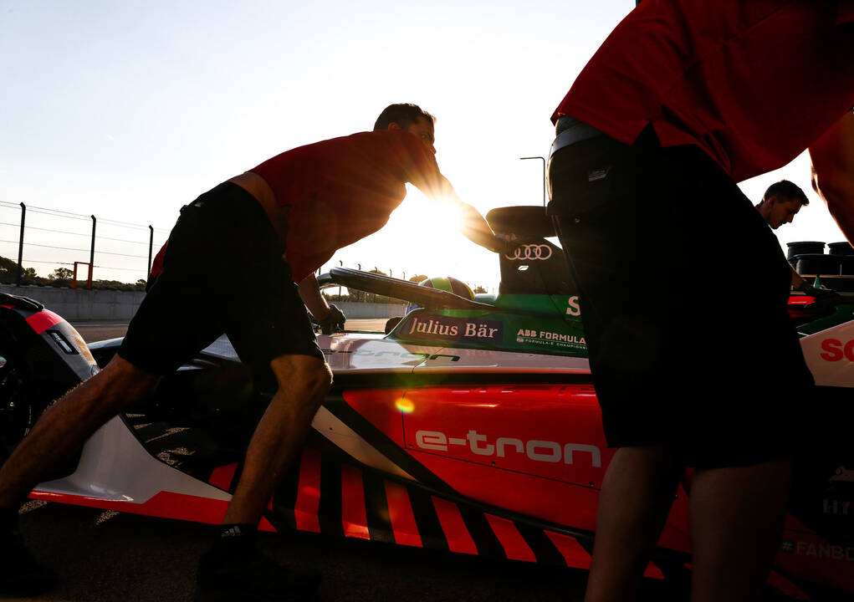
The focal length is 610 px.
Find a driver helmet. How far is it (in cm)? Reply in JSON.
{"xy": [445, 286], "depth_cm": 232.0}
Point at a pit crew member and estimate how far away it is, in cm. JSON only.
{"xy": [784, 213], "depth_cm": 294.0}
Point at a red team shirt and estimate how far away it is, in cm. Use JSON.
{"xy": [343, 191], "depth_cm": 147.7}
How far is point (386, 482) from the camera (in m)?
1.59
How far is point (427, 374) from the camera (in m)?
1.58
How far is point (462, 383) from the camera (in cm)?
155.2
